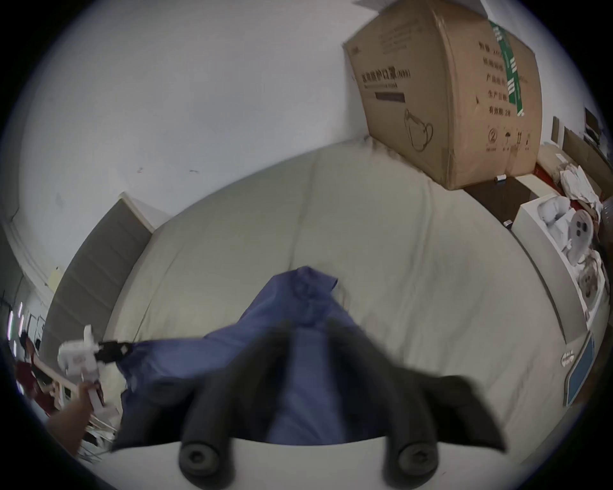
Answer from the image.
the spot at (427, 291) z-depth = 22.1 cm
distance from camera to the spot at (365, 196) = 41.5 cm
depth order the spot at (234, 117) vs the spot at (199, 179) - farther = the spot at (199, 179)
closer one (the spot at (187, 279), the spot at (232, 152)) = the spot at (187, 279)
